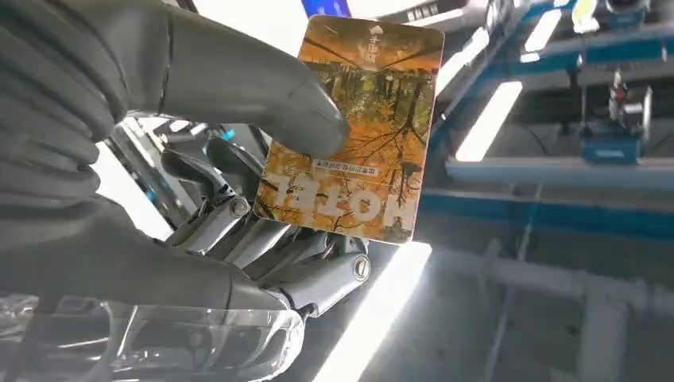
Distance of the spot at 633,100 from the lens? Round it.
Depth: 1.78 m.

